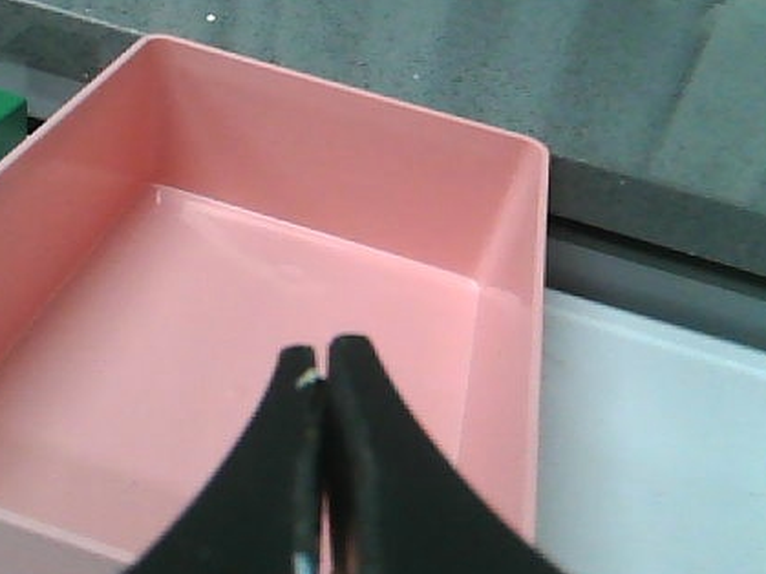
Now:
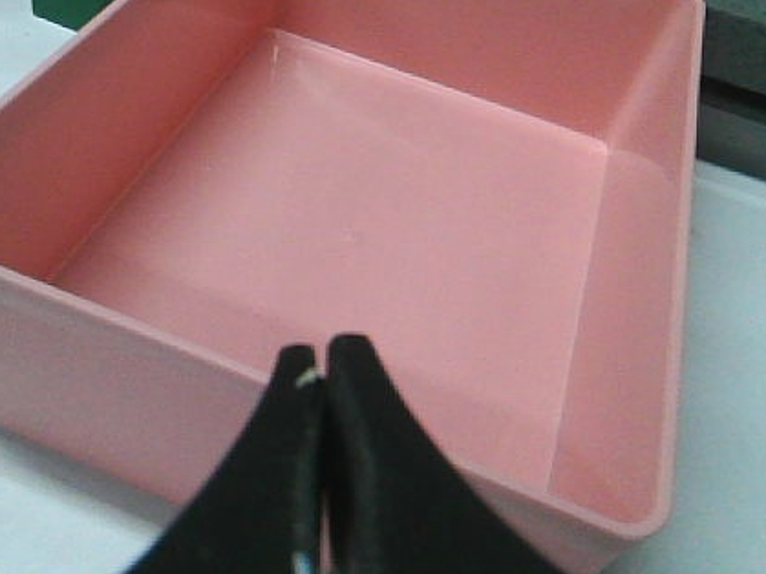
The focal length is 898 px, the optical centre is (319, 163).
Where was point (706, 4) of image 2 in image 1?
[551, 152]
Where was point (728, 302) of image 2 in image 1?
[596, 433]
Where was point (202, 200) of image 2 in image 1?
[80, 364]
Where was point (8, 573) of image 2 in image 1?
out of view
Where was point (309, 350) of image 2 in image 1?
on the gripper
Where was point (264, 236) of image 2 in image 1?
[144, 398]
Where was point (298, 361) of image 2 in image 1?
on the gripper
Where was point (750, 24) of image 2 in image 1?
[592, 168]
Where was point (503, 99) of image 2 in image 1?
[378, 244]
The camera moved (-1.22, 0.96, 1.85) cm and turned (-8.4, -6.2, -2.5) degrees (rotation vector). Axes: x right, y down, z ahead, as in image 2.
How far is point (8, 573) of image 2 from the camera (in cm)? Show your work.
Same point in image 1: out of view, so can't triangulate
Estimated depth ≈ 29.0 cm
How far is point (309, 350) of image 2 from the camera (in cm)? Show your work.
Same point in image 1: it moves with the camera, so can't triangulate
Estimated depth ≈ 11.0 cm
